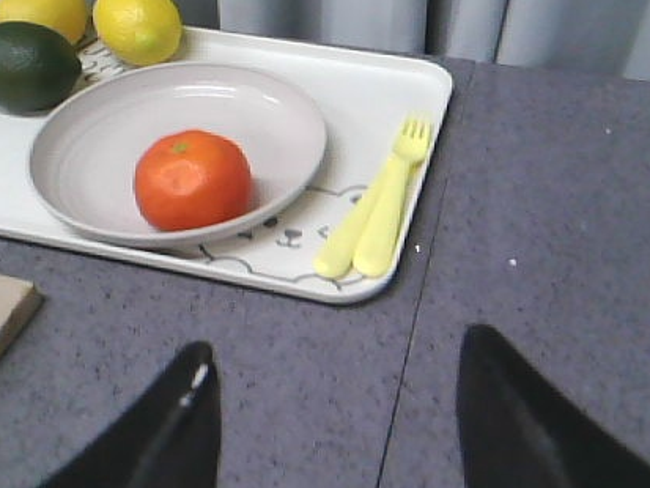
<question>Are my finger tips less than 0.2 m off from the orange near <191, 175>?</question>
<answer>No</answer>
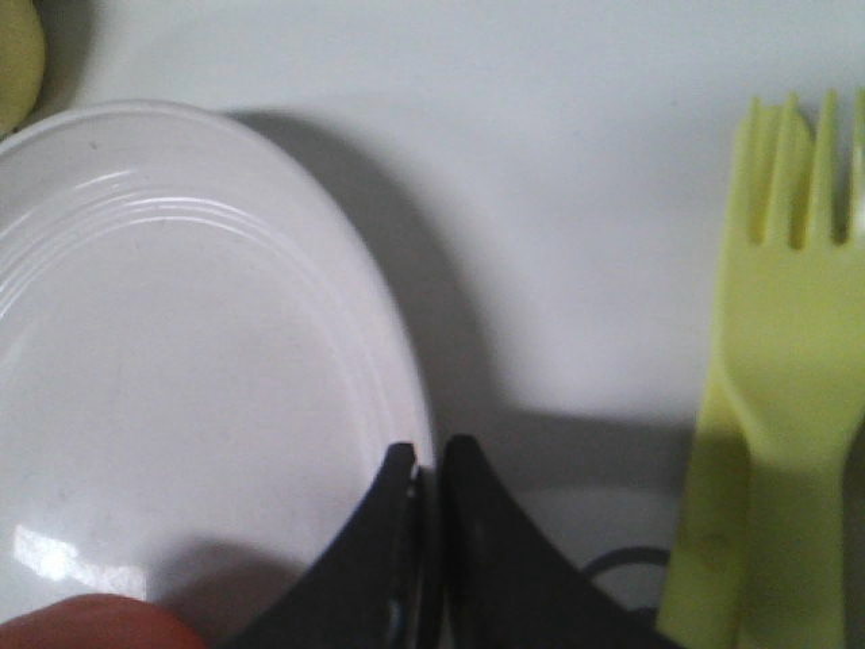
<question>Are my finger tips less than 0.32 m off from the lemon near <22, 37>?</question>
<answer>Yes</answer>
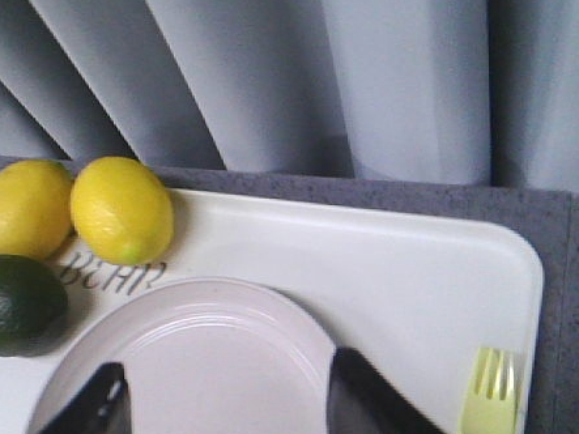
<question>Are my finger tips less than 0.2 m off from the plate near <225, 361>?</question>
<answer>No</answer>
